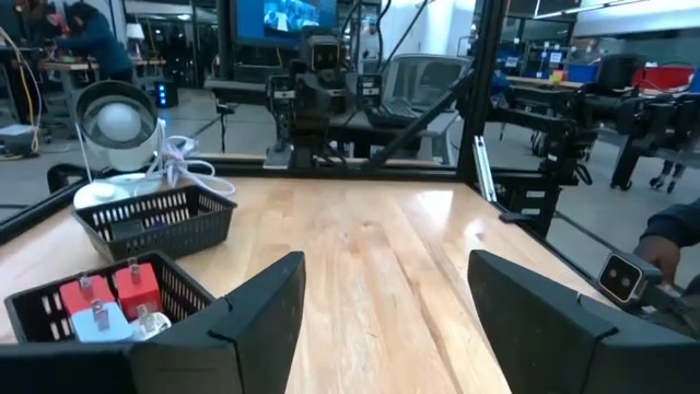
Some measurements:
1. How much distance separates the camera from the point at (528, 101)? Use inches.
About 34.2 inches.
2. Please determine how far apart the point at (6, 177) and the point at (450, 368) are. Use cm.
That's roughly 385.6 centimeters.
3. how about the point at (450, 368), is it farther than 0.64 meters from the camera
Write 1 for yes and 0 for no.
0
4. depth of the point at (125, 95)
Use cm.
Depth: 55.6 centimeters.
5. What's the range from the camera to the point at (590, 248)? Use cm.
The depth is 243.6 centimeters.
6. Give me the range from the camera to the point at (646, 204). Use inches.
Maybe 127.3 inches.
